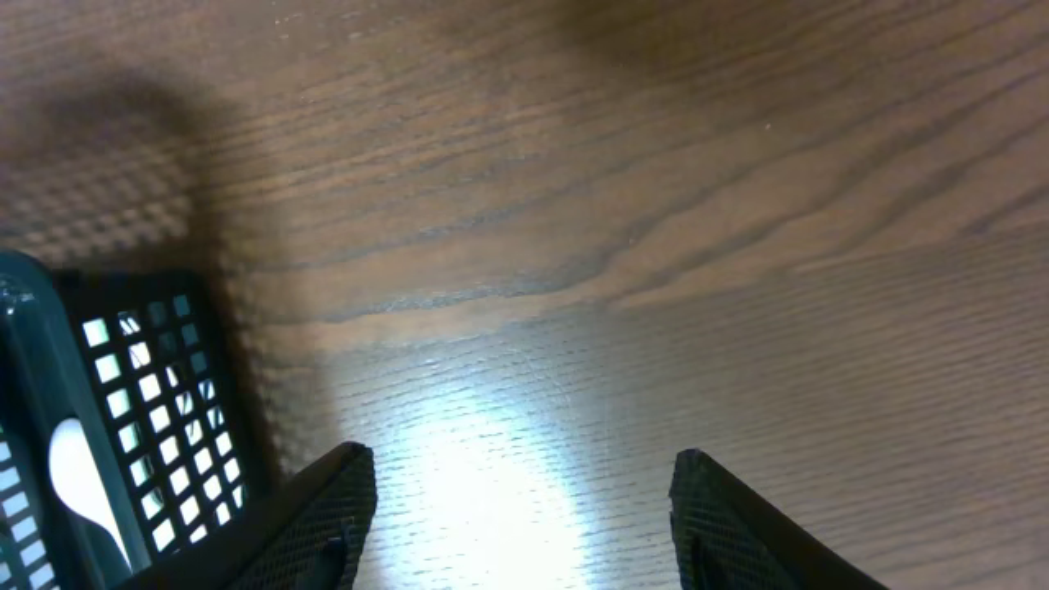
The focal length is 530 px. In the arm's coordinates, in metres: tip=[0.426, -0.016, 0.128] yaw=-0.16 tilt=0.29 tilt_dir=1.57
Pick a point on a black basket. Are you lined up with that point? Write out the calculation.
Black basket: at (115, 361)
Going straight down, the gripper lands at: (536, 328)
Gap right in the picture ≈ -0.137 m
Gap up in the picture ≈ 0.000 m
Picture right, in the arm's axes = (cos(yaw), sin(yaw)) = (cos(-0.16), sin(-0.16)) = (0.987, -0.159)
Picture up, in the arm's axes = (-sin(yaw), cos(yaw)) = (0.159, 0.987)
Move = gap right · picture right + gap up · picture up = -0.137 · (0.987, -0.159) + 0.000 · (0.159, 0.987) = (-0.135, 0.022) m
Target = tip + move = (0.426, -0.016) + (-0.135, 0.022) = (0.291, 0.006) m
Distance to move = √((-0.135)² + 0.022²) = 0.137 m
Lined up (within 0.02 m)? 0.137 ≥ 0.02, so no
